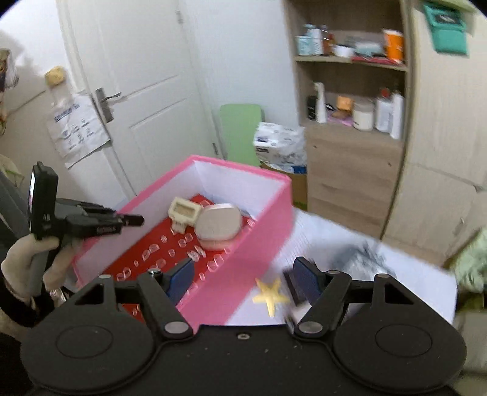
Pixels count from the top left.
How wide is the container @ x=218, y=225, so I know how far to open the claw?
approx. 7.6 cm
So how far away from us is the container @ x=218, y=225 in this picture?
approx. 34.4 cm
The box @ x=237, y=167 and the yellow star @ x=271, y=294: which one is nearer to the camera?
the yellow star
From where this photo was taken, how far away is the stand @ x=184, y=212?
approx. 37.0 cm
